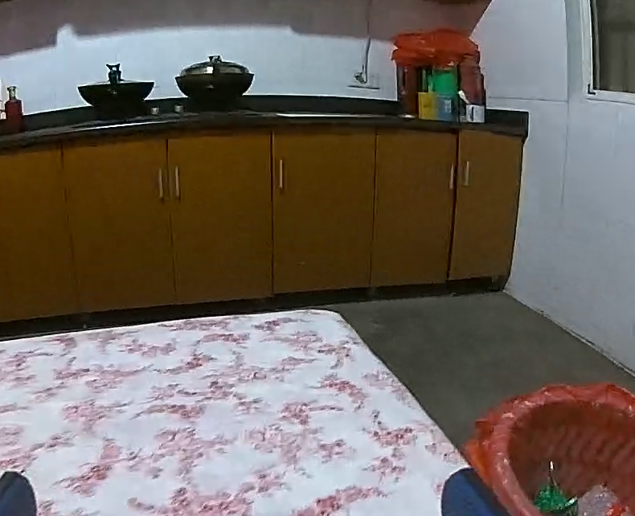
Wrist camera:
- Find the distance between the point at (x=45, y=451) and the camera.
- 0.4 metres
- Between the point at (x=238, y=493) and the point at (x=40, y=88), what's closest to the camera?
- the point at (x=238, y=493)
- From the camera, how far is the point at (x=500, y=82)?
- 2.2 metres
- closer to camera: the point at (x=88, y=228) or the point at (x=394, y=60)?
- the point at (x=88, y=228)
- Depth reading at the point at (x=77, y=337)?
- 0.6 metres
- Using depth, how far is the point at (x=88, y=228) from the point at (x=77, y=337)?
- 1.2 metres
- how far is the point at (x=45, y=451) from the point at (x=238, y=493) in real life
- 0.2 metres
- Find the distance between the point at (x=40, y=88) and the point at (x=394, y=60).
- 1.7 metres
